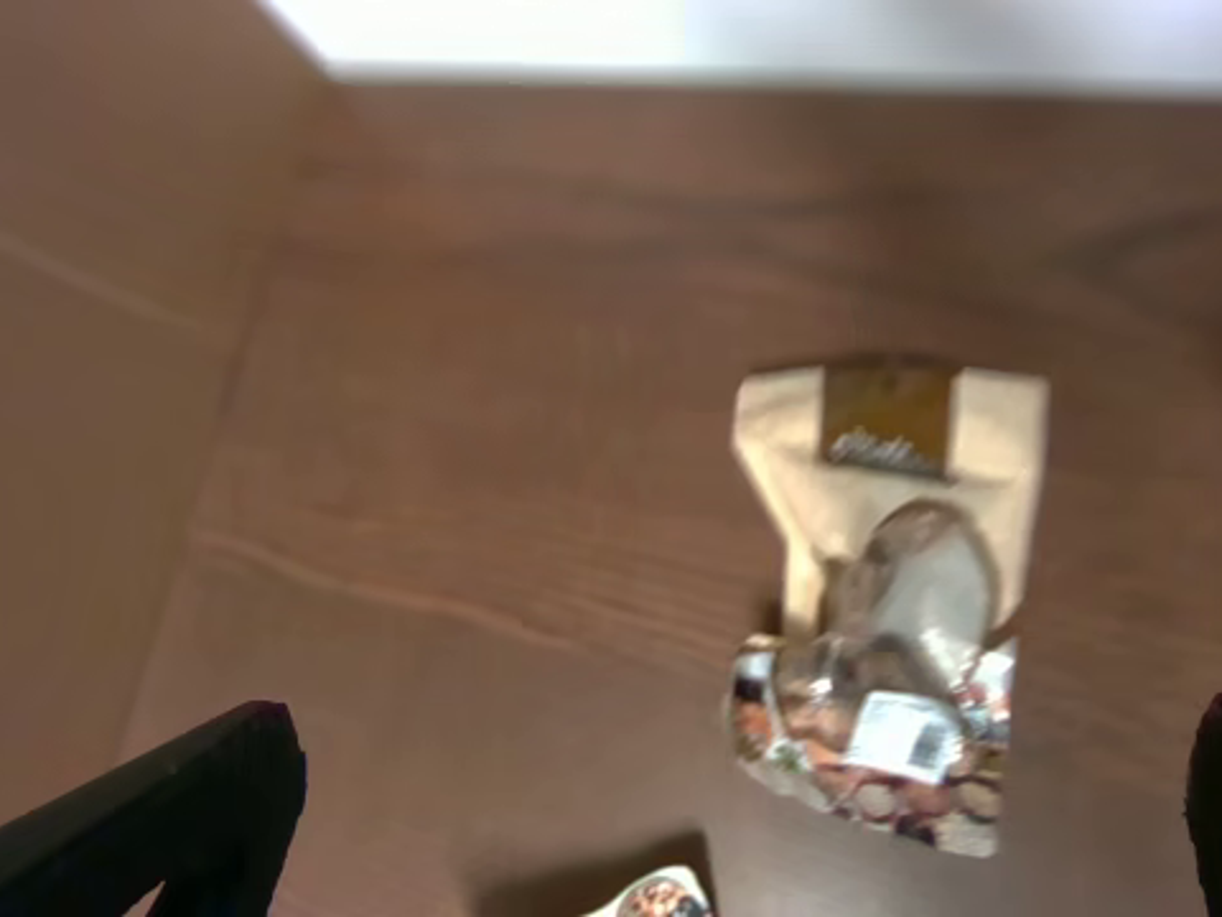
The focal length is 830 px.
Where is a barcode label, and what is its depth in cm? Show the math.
Pixel: (902, 742)
Opposite edges: (858, 723), (957, 747)
Size in the image = √((957 - 858)² + (747 - 723)²) = 102 px
True size ≈ 4.7 cm
Depth = focal length · true size / size in the image = 830 · 4.7 / 102 = 38.2 cm
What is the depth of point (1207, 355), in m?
0.411
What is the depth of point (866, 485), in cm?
40.7
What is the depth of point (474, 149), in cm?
55.9
